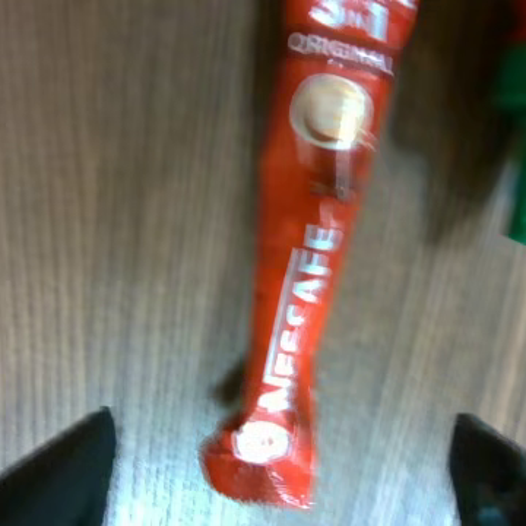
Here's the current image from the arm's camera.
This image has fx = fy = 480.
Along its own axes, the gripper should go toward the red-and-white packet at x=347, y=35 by one centimetre right and seven centimetres up.
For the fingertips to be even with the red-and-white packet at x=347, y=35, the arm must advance five centimetres.
